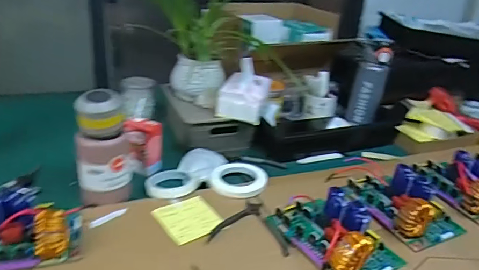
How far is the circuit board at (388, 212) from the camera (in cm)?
78.2
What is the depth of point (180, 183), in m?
0.81
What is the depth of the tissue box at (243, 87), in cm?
94.5
